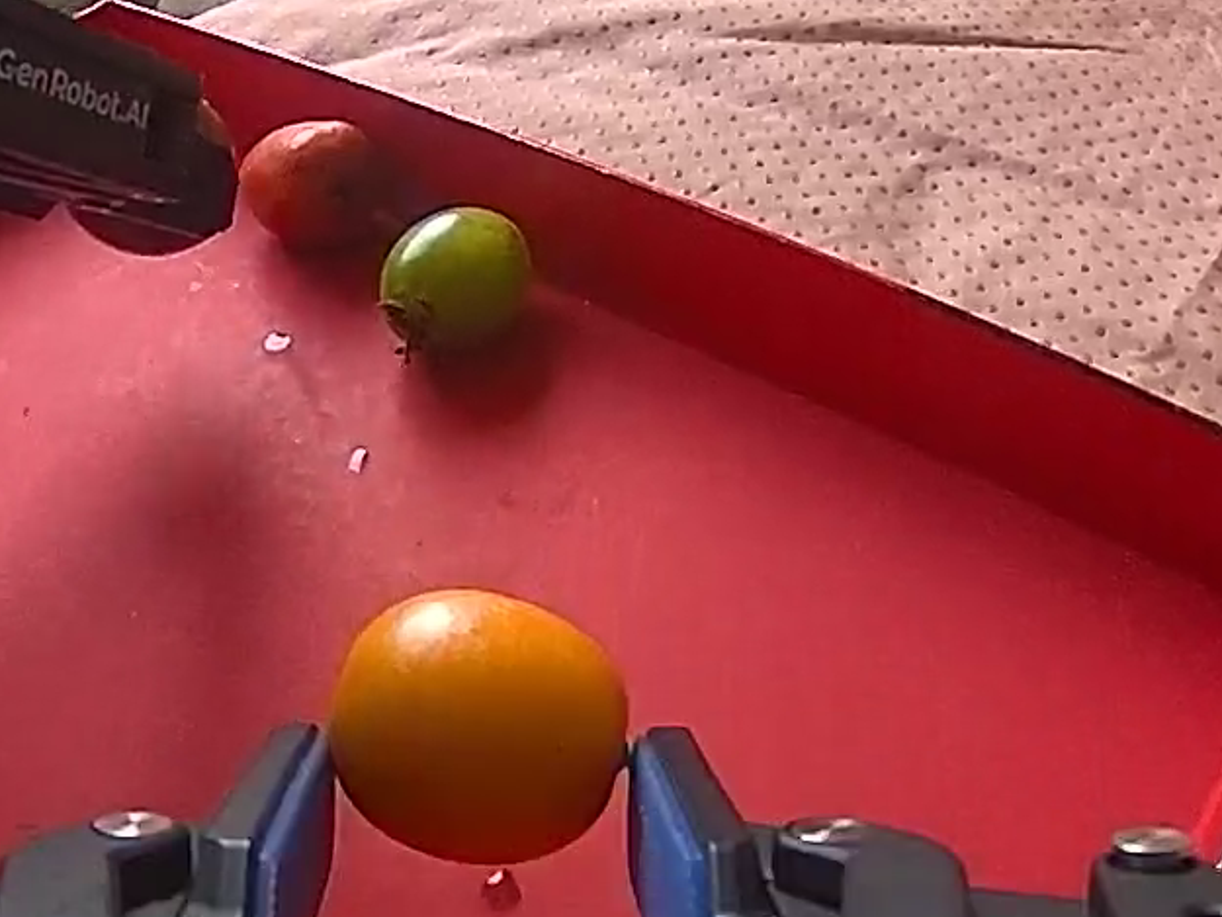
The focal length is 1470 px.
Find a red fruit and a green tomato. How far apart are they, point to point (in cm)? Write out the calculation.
Red fruit: pixel (315, 186), depth ≈ 33.0 cm
Green tomato: pixel (458, 274), depth ≈ 29.9 cm
Offset across the image ≈ 4.1 cm
Depth offset = 33.0 − 29.9 = 3.1 cm
Straight-line distance = √(offset across the image² + depth offset²) = √(4.1² + 3.1²) = 5.1 cm
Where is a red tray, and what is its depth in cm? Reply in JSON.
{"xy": [0, 523], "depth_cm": 28.3}
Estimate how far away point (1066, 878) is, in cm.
21.0
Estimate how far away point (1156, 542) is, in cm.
25.3
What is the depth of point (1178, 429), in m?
0.242
